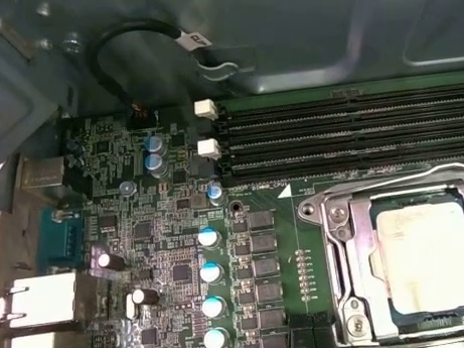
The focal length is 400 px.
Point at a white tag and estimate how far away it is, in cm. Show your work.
Location: (196, 39)
Endpoints: (178, 43), (206, 40)
Size in pixels = √((206 − 178)² + (43 − 40)²) = 28 px
Real size ≈ 1.1 cm
Distance = focal length × real size / size in pixels = 400 × 1.1 / 28 = 15.7 cm
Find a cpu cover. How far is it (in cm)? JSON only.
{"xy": [345, 262], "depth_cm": 16.8}
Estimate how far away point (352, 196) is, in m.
0.181
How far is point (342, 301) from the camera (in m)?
0.163
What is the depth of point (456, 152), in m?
0.187
